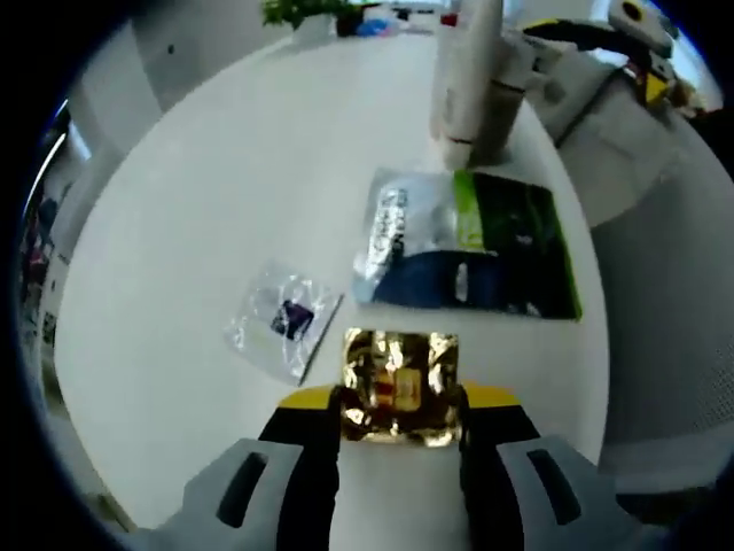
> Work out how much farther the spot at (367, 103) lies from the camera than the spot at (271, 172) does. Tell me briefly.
The spot at (367, 103) sits 4.8 centimetres further back.
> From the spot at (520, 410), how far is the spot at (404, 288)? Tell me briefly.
Roughly 9.2 centimetres.
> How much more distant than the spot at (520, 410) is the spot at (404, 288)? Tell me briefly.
7.0 centimetres.
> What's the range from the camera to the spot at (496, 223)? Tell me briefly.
About 15.8 centimetres from the camera.
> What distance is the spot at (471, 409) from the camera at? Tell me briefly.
About 7.8 centimetres.
